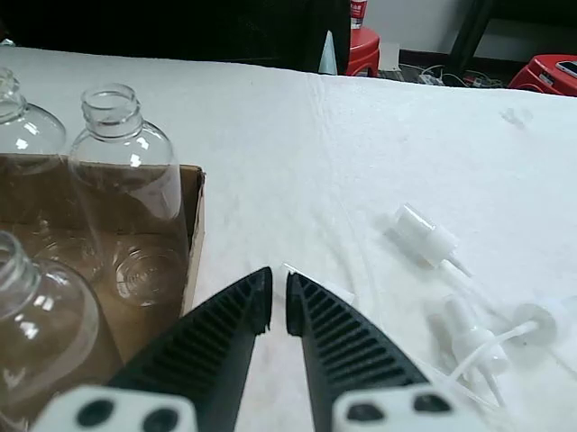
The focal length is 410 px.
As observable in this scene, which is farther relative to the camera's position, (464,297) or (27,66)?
(27,66)

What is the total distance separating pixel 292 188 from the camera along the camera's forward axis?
28.8 cm

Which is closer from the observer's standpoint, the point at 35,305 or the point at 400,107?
the point at 35,305

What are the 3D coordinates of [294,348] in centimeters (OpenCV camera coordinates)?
(-0.1, 6.7, 20.5)

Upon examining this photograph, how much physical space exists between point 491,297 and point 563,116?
0.265m

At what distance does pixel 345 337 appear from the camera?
3.97 inches

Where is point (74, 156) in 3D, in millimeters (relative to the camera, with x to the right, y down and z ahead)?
(-83, -23, 153)

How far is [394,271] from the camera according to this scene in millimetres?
248

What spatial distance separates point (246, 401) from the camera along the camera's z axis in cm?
18.5

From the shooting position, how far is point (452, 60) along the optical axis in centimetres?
183.3

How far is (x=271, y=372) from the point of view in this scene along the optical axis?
19.6cm

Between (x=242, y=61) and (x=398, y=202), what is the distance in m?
0.383

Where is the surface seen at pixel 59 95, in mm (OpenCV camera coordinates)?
(-193, -98, 331)

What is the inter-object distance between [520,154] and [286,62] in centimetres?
35.9

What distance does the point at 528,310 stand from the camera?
0.218 metres

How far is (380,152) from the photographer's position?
0.330m

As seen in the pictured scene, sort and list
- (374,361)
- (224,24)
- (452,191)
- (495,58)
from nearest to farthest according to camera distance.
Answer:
1. (374,361)
2. (452,191)
3. (224,24)
4. (495,58)

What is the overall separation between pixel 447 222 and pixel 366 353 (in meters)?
0.210

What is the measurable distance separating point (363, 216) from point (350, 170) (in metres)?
0.048

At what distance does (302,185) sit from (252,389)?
0.146 m

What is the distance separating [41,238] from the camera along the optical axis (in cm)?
22.6

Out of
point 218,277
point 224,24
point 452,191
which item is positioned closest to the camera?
point 218,277
